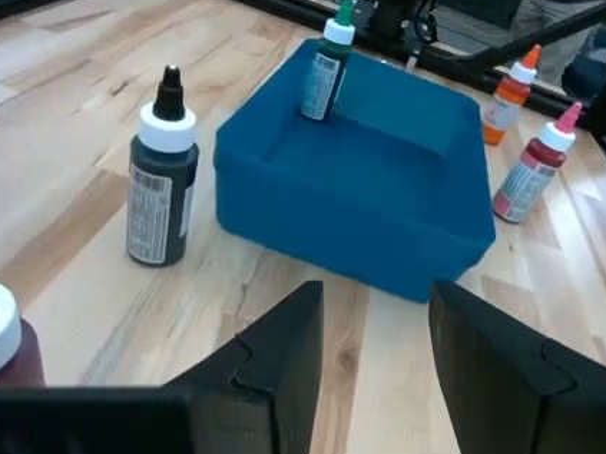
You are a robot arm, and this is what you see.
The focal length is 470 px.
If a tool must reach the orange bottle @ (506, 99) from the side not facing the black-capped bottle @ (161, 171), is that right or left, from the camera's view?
right
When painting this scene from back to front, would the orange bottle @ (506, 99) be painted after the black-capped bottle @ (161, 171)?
no
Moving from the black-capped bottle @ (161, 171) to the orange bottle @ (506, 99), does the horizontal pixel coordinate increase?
yes
